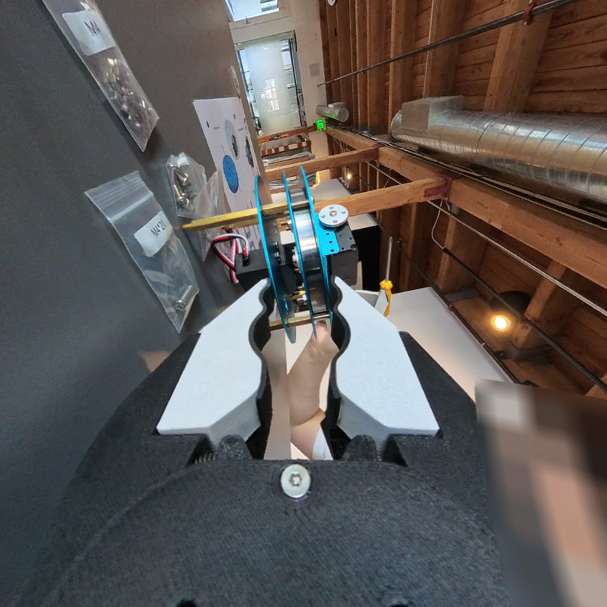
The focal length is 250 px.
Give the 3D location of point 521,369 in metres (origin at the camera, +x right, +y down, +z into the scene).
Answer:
(2.122, 0.644, 2.476)

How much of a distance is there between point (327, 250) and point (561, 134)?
2103 millimetres

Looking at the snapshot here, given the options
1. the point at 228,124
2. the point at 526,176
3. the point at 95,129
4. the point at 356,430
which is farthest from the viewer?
the point at 526,176

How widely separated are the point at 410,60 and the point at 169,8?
17.241 ft

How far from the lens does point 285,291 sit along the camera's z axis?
0.161 meters

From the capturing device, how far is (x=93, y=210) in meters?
0.085

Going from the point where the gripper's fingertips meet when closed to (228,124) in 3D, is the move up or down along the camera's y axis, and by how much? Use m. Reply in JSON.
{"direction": "up", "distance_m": 0.192}

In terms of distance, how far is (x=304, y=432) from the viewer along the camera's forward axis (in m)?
0.543

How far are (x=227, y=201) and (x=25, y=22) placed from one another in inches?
7.51

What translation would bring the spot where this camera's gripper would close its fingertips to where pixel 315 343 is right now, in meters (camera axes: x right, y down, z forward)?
(0.023, 0.088, 0.320)

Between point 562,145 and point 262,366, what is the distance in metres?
2.155

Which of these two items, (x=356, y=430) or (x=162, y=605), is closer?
(x=162, y=605)

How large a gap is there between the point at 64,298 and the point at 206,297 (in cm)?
9.5

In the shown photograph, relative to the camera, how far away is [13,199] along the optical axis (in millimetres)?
61

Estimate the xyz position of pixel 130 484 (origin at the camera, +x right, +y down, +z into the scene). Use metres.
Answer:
(-0.036, 0.038, 0.053)

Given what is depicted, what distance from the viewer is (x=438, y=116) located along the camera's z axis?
2515 millimetres

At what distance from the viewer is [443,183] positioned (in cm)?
266.5

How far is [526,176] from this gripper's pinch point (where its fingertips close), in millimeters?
2268

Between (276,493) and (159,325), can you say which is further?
(159,325)

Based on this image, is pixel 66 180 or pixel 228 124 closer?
pixel 66 180

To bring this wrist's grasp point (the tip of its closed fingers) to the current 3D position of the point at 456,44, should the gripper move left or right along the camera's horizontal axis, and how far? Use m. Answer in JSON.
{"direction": "right", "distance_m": 1.716}

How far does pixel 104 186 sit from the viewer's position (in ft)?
0.298

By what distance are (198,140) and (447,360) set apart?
298.3 cm

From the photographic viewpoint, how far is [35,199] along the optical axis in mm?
67

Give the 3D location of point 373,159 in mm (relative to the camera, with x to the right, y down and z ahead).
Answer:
(1250, -2564, 4525)

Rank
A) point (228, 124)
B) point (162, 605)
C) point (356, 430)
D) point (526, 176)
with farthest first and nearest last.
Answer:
point (526, 176) → point (228, 124) → point (356, 430) → point (162, 605)

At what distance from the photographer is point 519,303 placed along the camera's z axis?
7.896ft
